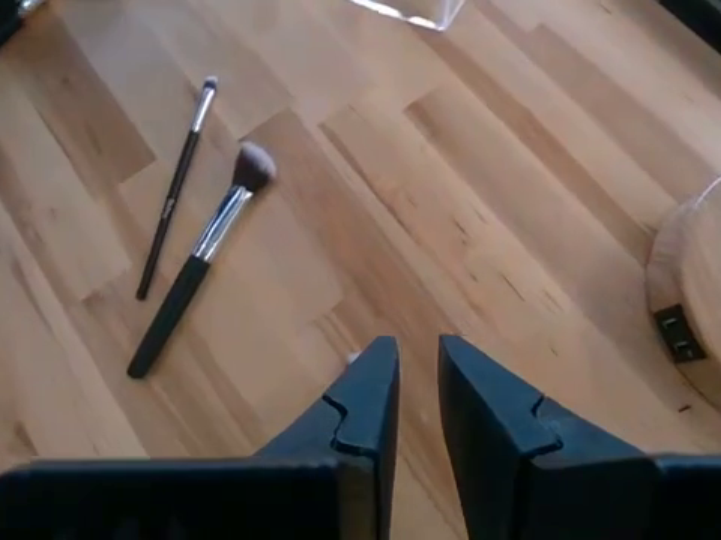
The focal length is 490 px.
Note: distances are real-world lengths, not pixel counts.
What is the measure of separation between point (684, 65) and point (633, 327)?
0.567ft

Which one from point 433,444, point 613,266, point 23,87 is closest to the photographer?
point 433,444

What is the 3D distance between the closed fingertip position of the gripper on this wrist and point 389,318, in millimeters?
148

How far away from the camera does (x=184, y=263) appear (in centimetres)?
27.1

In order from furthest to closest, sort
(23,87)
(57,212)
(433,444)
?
(23,87), (57,212), (433,444)

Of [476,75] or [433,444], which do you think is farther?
[476,75]

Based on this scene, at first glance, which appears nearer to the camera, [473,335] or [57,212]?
[473,335]

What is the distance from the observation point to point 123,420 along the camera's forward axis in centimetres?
24.8

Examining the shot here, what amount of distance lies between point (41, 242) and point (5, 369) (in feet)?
0.232

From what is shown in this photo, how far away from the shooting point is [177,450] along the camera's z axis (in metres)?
0.243

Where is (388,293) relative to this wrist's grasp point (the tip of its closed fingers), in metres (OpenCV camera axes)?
(0.001, -0.006, 0.152)

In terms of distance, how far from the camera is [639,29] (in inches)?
11.90

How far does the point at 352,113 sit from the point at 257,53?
75mm

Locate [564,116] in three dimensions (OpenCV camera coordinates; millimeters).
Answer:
(122, -92, 287)

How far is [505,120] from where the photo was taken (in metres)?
0.288

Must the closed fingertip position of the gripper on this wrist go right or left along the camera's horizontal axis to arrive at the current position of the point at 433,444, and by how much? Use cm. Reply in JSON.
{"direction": "right", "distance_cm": 2.2}

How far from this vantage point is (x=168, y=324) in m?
0.255

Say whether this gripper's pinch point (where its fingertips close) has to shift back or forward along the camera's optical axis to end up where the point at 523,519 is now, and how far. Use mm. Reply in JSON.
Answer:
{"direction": "back", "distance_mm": 49}

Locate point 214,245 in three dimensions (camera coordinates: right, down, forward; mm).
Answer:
(-79, -13, 266)

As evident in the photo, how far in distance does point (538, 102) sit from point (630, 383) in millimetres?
169

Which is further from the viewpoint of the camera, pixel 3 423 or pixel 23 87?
pixel 23 87

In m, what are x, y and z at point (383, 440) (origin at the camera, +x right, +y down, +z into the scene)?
(0.003, 0.024, 0.068)

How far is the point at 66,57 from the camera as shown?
314 millimetres

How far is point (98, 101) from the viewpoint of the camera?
0.996 feet

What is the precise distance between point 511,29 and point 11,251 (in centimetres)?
32.6

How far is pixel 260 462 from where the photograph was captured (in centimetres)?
3.7

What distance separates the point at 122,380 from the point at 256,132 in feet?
0.512
